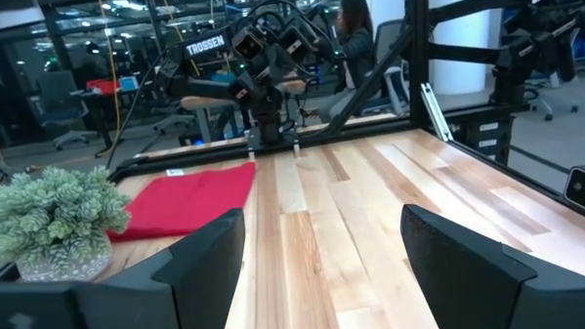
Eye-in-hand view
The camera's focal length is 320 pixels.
Between the surface at <527, 146> and the surface at <238, 86>, the one that lies farther from the camera is the surface at <527, 146>.
In this image, the depth of the surface at <199, 277> is roughly 7.0 cm.
Between the surface at <362, 127> and the surface at <353, 266>, the one more in the foreground is the surface at <353, 266>.
Looking through the camera, the surface at <507, 131> is about 78.8 cm away.
The distance separating the surface at <244, 93> and the surface at <238, 86> is roughly 1.8 cm.
